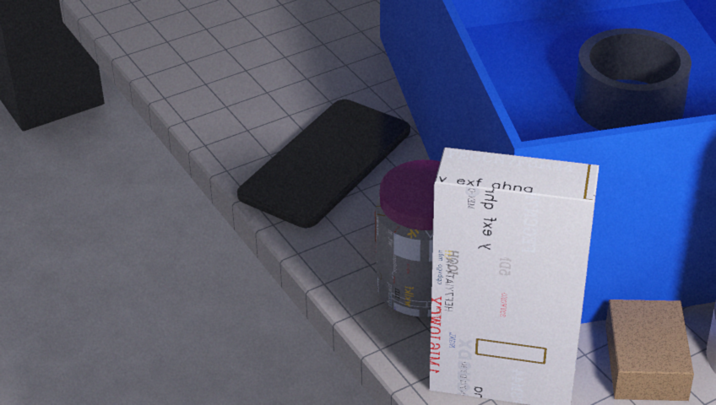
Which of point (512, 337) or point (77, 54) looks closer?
point (512, 337)

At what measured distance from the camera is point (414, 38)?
119.9 centimetres

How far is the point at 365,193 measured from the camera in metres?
1.174

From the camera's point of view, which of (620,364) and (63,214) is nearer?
(620,364)

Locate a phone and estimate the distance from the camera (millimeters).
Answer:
(323, 163), 1192 millimeters

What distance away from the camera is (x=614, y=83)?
119.8 cm

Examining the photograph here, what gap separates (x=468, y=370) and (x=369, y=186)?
0.241 metres

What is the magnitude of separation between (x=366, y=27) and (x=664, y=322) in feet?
1.553

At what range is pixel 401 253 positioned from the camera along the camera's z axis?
3.354ft

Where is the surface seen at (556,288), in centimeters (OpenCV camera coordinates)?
(12.6, 5.4, 92.3)

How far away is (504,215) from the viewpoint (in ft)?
2.933

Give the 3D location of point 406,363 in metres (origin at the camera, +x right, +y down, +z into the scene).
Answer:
(0.034, 0.113, 1.028)

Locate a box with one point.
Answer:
(648, 350)

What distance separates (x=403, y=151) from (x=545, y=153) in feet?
0.928

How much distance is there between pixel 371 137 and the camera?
3.994 ft

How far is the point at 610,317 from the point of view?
102.4 cm

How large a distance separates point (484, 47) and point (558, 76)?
0.078 m

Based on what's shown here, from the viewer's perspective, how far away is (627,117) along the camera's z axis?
3.968 ft

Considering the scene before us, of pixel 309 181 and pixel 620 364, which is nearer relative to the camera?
pixel 620 364
